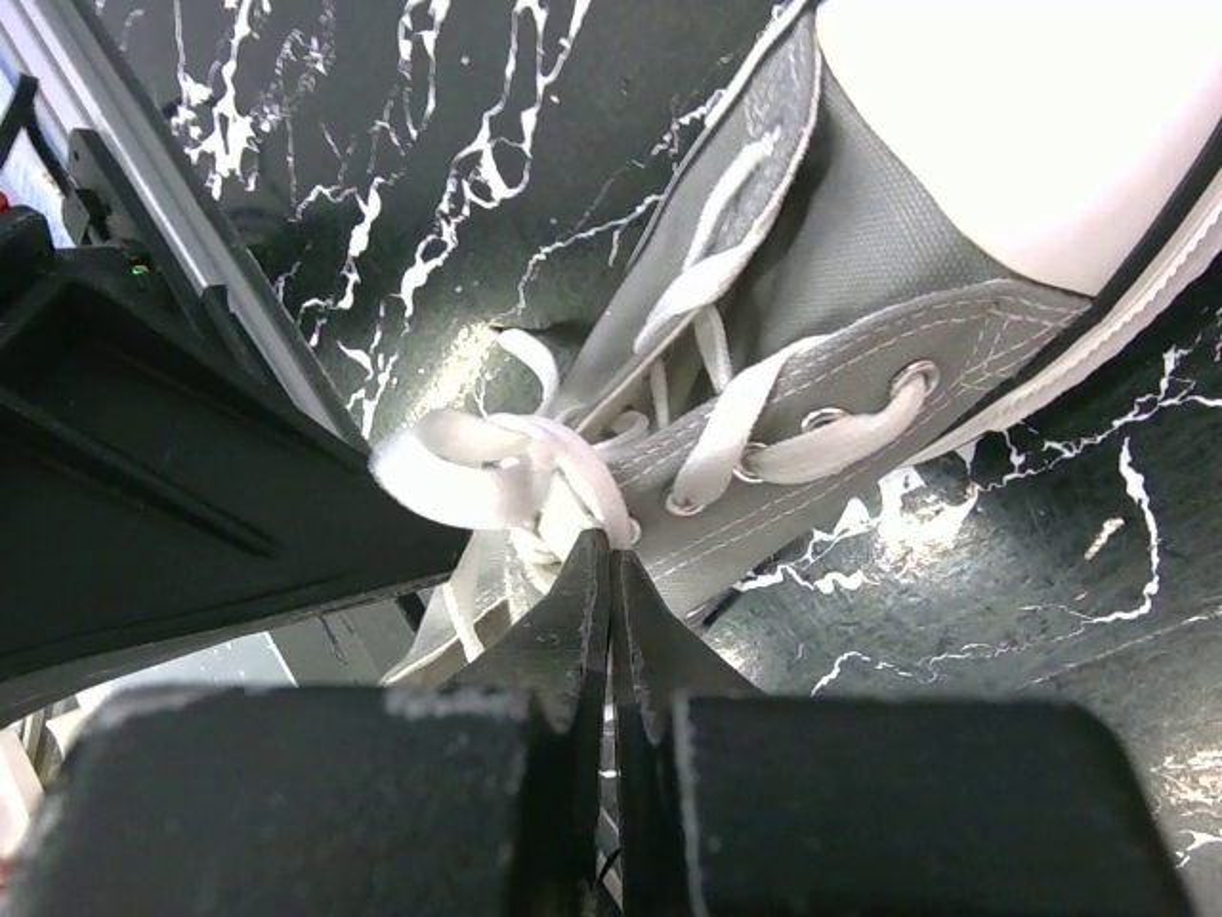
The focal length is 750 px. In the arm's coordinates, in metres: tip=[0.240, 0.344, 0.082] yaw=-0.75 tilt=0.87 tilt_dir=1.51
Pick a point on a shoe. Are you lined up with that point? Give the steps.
Shoe: at (936, 205)
Where the gripper would land, going straight down: (769, 487)
Offset right in the image ≈ 0.050 m
Offset up in the image ≈ 0.066 m
Image right, in the arm's axes = (cos(yaw), sin(yaw)) = (cos(-0.75), sin(-0.75)) = (0.732, -0.682)
Image up, in the arm's axes = (-sin(yaw), cos(yaw)) = (0.682, 0.732)
Move = offset right * image right + offset up * image up = 0.050 * (0.732, -0.682) + 0.066 * (0.682, 0.732) = (0.082, 0.014) m
New position = tip + move = (0.240, 0.344) + (0.082, 0.014) = (0.322, 0.358) m
Length of the move = sqrt(0.082^2 + 0.014^2) = 0.083 m
Lined up (within 0.02 m)? 0.083 >= 0.02, so no
